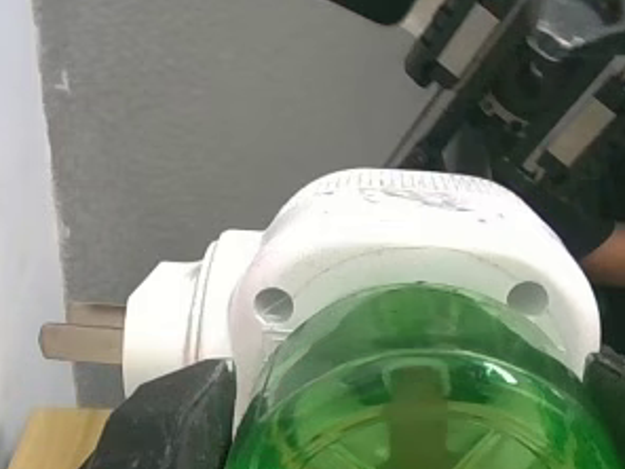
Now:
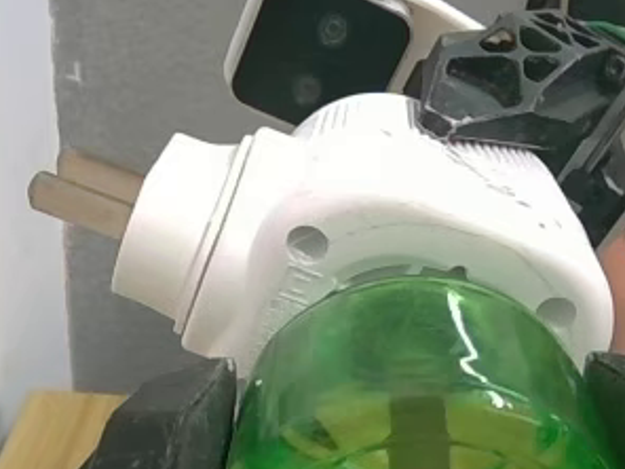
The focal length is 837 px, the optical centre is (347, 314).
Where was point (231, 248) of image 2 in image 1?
moved
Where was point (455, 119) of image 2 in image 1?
moved
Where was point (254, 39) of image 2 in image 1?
moved
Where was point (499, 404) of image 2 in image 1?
moved
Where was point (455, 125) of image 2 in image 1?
moved
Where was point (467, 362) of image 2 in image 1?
moved
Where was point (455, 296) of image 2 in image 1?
moved
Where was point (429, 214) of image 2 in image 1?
moved
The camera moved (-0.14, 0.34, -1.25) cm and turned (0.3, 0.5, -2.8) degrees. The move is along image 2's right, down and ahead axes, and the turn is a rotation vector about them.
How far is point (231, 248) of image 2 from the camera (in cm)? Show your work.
Match in image 1: it moved, so can't triangulate
Depth by eye ~ 11.8 cm
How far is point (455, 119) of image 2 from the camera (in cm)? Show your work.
Match in image 1: it moved, so can't triangulate
Depth by eye ~ 12.6 cm
